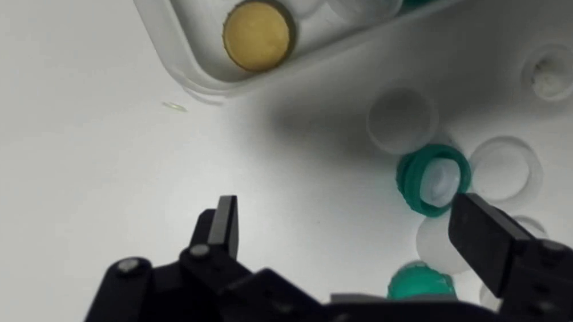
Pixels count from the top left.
the depth at the green cap at (414, 182)? -> about 217 millimetres
Is it the container at (160, 18) or the spot at (561, 208) that's farther from the camera? -> the spot at (561, 208)
Any idea how far the container at (160, 18) is from the gold cap at (255, 36)? -> about 52 millimetres
Could you estimate how far the gold cap at (255, 36) is from the camera? -> about 205 millimetres
